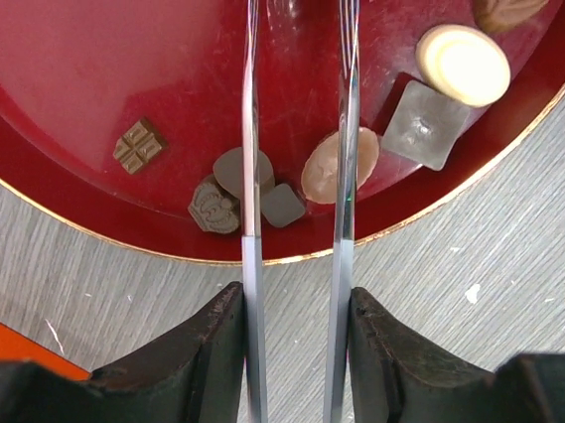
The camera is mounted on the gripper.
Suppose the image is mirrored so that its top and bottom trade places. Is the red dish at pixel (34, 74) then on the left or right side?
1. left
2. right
1
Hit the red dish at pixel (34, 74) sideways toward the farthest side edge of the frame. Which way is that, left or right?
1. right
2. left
1
